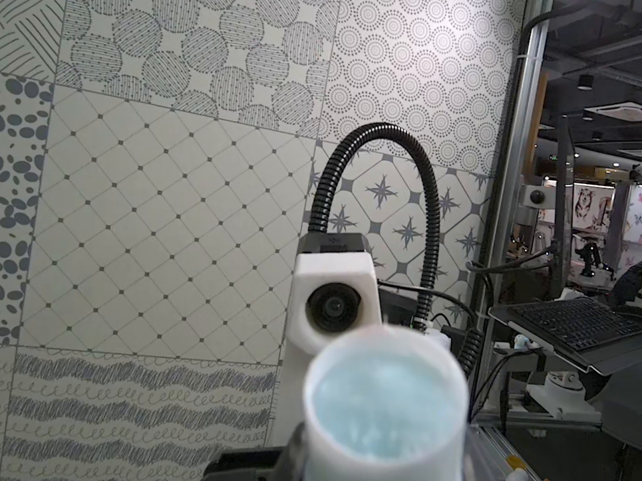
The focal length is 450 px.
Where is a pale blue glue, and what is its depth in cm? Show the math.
Pixel: (386, 409)
Endpoints: (312, 403), (458, 410)
Size in the image = √((458 - 312)² + (410 - 403)²) = 146 px
Real size ≈ 2.1 cm
Distance = focal length × real size / size in the image = 450 × 2.1 / 146 = 6.5 cm
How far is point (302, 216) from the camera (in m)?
0.707
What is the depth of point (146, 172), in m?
0.643
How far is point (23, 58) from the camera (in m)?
0.600
